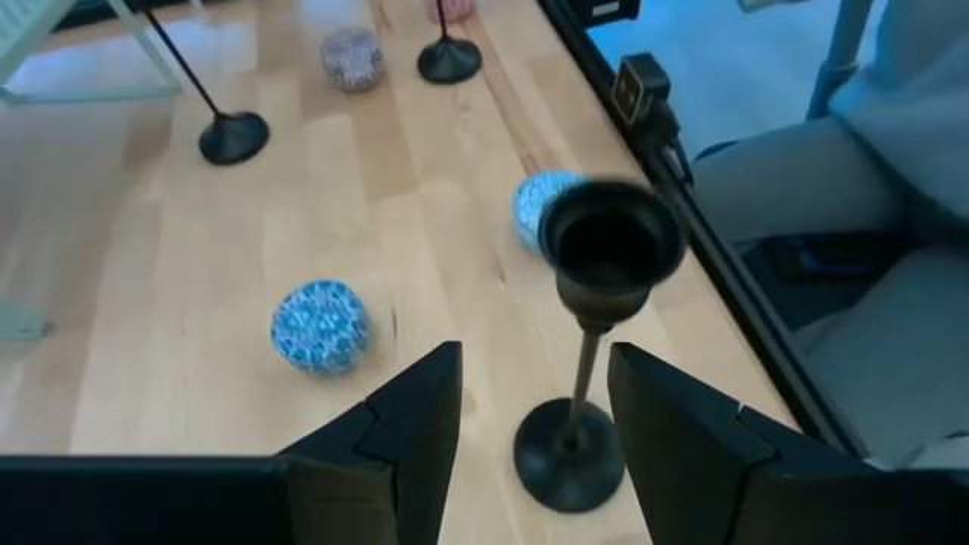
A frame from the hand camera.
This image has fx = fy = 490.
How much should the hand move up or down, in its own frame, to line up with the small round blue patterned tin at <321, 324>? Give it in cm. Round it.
down by 9 centimetres
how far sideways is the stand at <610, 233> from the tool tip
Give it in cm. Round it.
right by 2 centimetres
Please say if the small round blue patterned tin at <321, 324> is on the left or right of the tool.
left
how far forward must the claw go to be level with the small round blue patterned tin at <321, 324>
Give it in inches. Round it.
8 inches
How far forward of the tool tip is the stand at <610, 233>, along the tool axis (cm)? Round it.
2 centimetres
